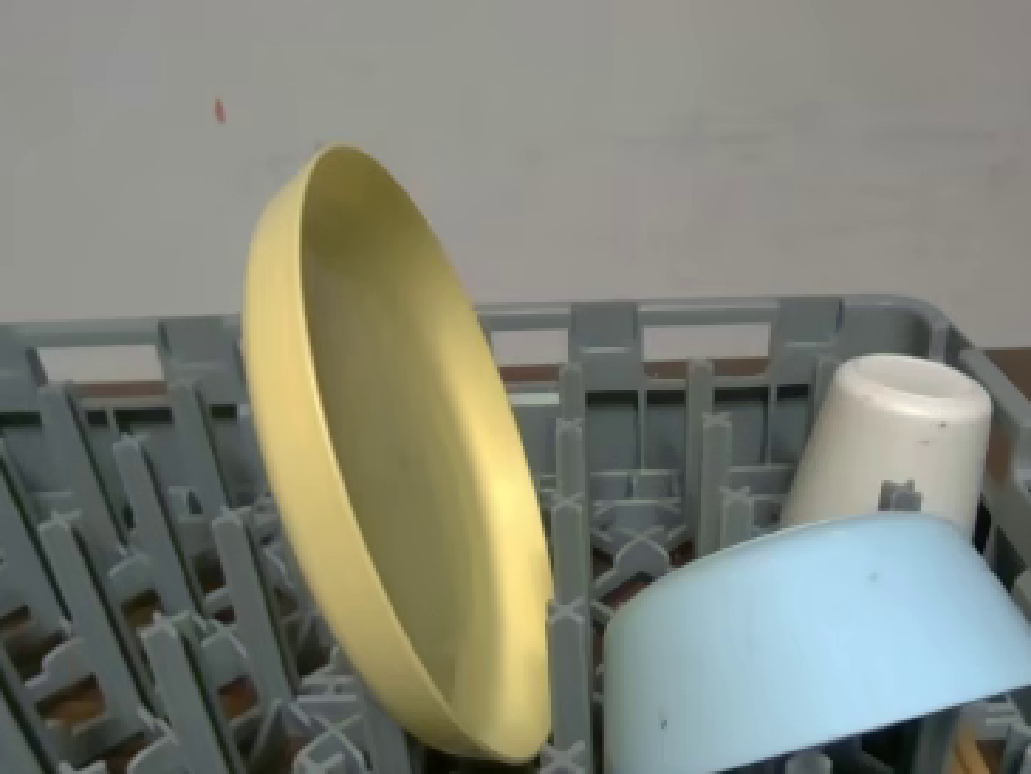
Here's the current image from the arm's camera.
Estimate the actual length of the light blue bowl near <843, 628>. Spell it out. ninety-five millimetres
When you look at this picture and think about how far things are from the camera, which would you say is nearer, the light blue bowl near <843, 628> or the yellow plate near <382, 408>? the light blue bowl
